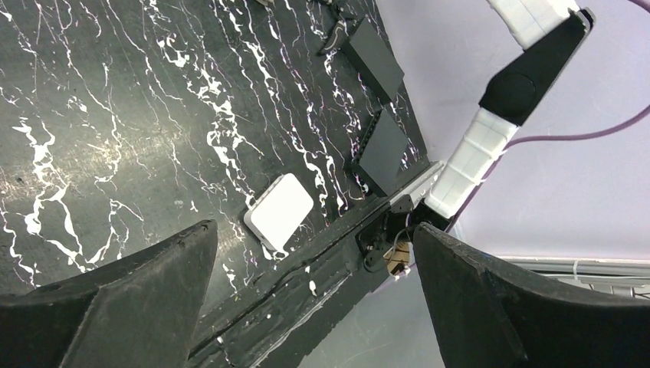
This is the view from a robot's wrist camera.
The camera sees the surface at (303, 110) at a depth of 0.576 m.
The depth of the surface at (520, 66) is 0.384 m.
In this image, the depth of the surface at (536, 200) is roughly 0.757 m.
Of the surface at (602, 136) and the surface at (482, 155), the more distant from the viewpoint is the surface at (602, 136).
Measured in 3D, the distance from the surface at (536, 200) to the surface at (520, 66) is 0.488 m.
